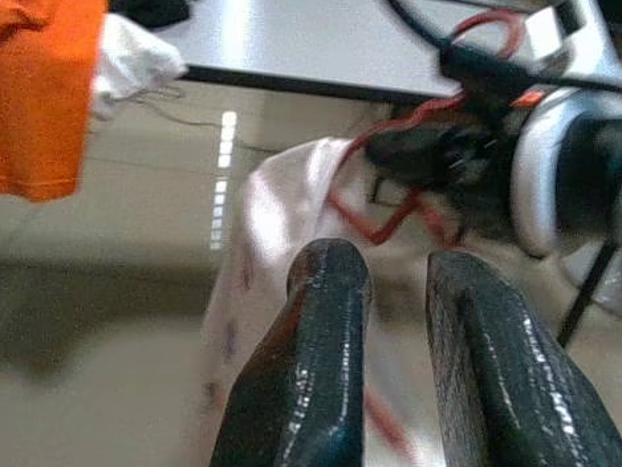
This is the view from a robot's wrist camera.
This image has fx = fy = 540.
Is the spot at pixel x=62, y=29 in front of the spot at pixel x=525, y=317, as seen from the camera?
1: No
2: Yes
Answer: 1
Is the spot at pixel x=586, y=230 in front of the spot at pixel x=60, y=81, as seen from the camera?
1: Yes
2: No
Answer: 1
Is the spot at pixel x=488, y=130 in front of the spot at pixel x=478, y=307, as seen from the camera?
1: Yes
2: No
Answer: 2
